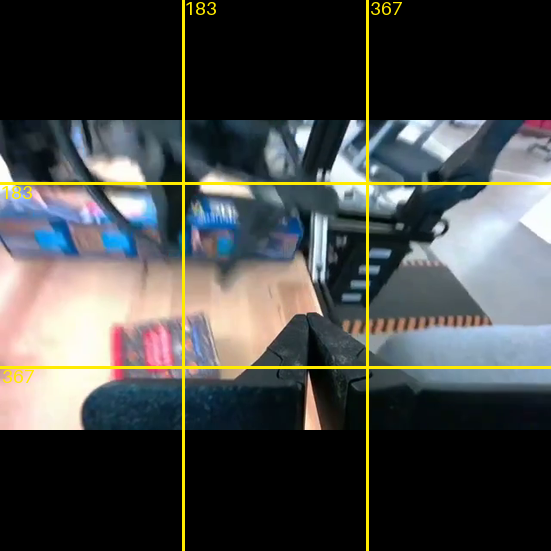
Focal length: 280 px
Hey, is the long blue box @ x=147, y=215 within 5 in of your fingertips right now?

no

